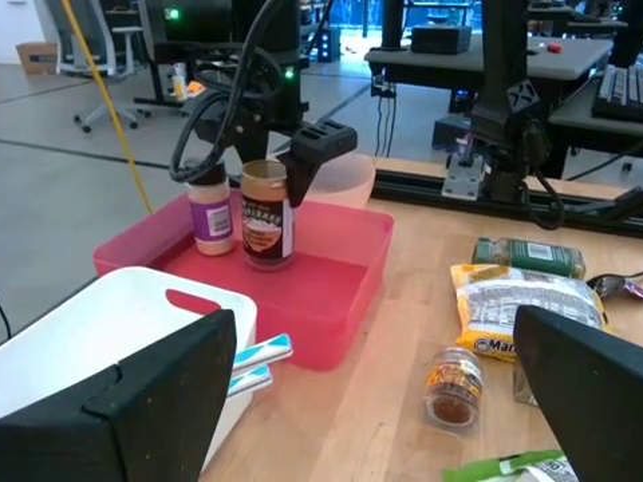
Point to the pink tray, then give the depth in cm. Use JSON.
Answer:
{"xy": [342, 283], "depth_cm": 47.5}

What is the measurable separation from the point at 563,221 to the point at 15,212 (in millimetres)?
2789

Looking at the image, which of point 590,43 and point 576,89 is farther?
point 590,43

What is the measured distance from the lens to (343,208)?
0.48 metres

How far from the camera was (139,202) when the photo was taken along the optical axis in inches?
100.63

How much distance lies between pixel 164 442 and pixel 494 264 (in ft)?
1.40

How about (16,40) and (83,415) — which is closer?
(83,415)

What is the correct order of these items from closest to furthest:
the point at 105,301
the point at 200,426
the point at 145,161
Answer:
the point at 200,426, the point at 105,301, the point at 145,161

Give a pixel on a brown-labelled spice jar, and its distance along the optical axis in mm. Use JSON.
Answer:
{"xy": [264, 221], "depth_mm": 457}

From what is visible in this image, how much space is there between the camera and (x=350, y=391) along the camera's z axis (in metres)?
0.35

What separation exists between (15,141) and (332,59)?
11.769 feet

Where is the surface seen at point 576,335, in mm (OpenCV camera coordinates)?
(50, 19, 84)

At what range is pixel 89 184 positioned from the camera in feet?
9.15

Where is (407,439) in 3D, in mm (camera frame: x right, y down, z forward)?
(63, 144, 311)

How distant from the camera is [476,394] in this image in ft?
1.00

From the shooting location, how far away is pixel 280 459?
0.30m

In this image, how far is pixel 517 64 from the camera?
1.699 ft

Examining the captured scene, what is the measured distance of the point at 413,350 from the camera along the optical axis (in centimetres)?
38.8

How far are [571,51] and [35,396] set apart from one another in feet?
3.89
